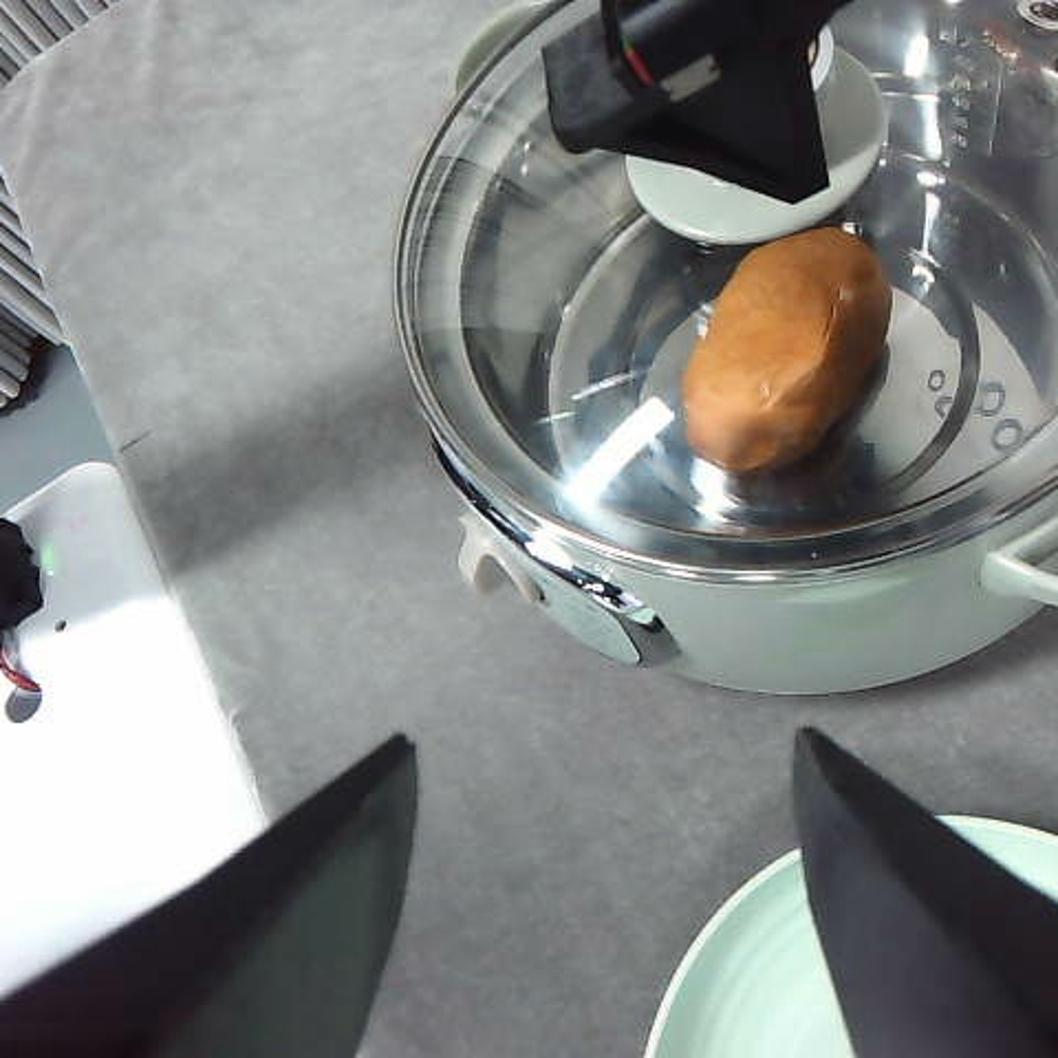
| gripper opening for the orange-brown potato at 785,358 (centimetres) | 5.8 |
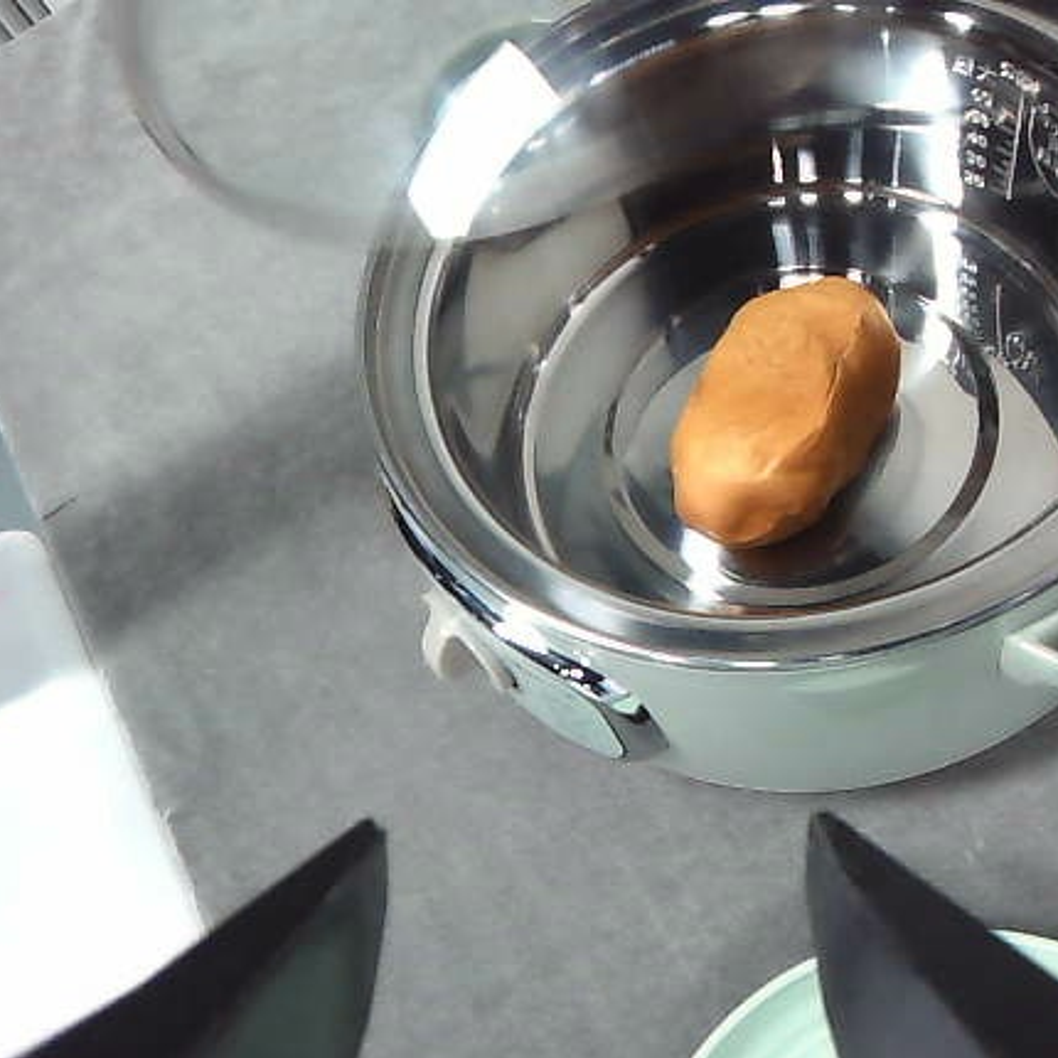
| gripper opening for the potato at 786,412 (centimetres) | 5.8 |
